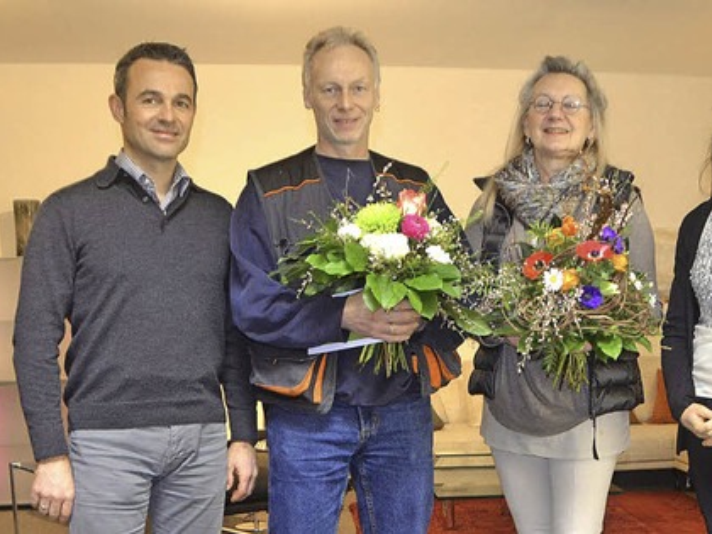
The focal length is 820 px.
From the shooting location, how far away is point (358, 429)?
1918 millimetres

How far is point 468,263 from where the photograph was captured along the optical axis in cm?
184

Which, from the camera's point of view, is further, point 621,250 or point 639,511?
point 639,511

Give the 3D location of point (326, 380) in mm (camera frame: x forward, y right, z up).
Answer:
(1868, -67, -257)

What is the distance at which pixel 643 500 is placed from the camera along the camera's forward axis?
5320 mm

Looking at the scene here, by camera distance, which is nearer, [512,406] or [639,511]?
[512,406]

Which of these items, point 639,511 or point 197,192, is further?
point 639,511

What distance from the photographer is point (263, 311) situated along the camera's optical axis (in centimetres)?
182

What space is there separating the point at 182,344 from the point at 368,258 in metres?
0.58

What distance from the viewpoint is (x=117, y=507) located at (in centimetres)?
195

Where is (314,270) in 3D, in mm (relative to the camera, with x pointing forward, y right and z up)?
(1775, -89, -7)

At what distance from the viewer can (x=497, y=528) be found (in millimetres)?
4723

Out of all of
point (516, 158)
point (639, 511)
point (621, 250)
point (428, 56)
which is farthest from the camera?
point (428, 56)

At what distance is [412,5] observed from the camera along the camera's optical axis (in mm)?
4823

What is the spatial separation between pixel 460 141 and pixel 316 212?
4651mm

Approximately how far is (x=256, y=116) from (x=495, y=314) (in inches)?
185

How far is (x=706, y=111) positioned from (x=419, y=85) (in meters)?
2.35

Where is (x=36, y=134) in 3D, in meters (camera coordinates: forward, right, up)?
(6.16, -2.35, 0.97)

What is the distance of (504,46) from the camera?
569 centimetres

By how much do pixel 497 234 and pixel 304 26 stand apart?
3.48 meters

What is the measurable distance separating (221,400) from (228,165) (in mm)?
4442

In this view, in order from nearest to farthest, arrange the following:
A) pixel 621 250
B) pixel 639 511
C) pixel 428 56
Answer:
pixel 621 250
pixel 639 511
pixel 428 56

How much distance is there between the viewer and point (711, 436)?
2.03 meters
